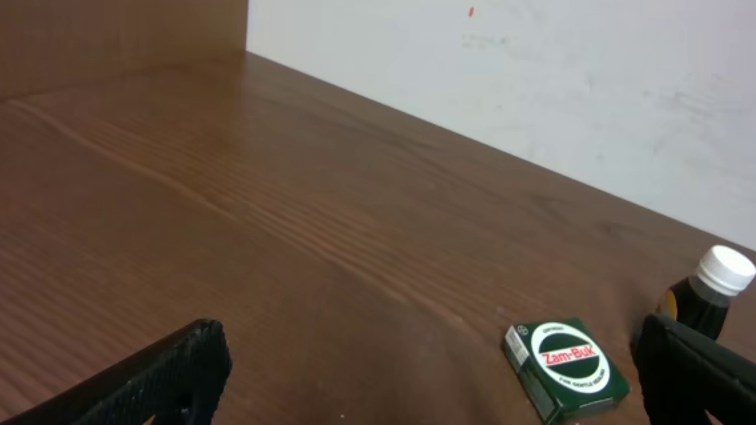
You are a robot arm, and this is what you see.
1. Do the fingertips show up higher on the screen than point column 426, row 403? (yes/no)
yes
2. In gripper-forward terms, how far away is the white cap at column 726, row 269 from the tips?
15.9cm
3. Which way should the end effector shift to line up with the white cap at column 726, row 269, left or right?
right
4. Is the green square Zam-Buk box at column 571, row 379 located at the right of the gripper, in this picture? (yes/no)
yes
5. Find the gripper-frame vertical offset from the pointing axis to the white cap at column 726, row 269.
10.1cm down
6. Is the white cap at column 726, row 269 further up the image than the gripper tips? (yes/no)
yes
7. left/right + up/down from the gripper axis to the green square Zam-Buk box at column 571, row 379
9.7cm to the right; 16.3cm down
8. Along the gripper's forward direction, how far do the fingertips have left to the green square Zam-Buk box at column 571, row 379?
12.6cm
